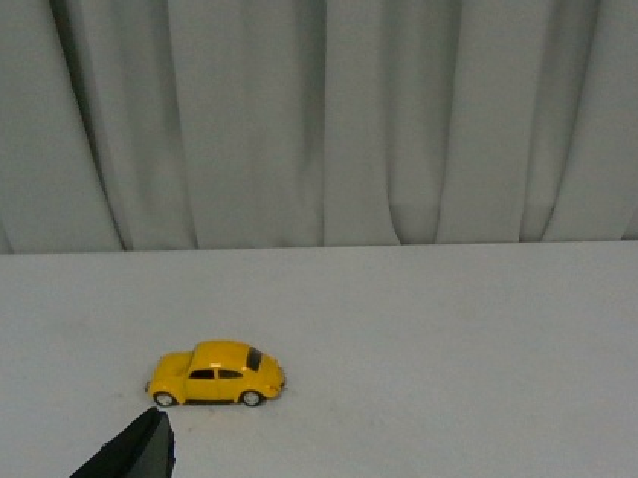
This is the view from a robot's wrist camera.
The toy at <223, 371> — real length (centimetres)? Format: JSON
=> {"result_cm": 9.8}
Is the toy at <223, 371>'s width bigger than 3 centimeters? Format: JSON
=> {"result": true}
